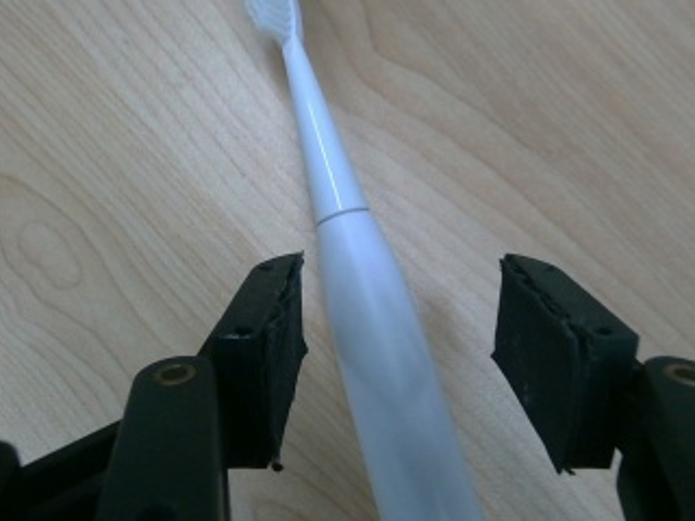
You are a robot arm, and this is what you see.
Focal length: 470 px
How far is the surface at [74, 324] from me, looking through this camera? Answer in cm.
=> 13.9
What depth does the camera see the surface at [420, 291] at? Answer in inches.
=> 5.5
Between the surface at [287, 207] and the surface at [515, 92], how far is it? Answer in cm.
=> 8.3
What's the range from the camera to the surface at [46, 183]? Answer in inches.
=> 5.7
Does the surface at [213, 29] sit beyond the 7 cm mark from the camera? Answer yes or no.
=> yes
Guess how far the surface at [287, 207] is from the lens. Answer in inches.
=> 5.7
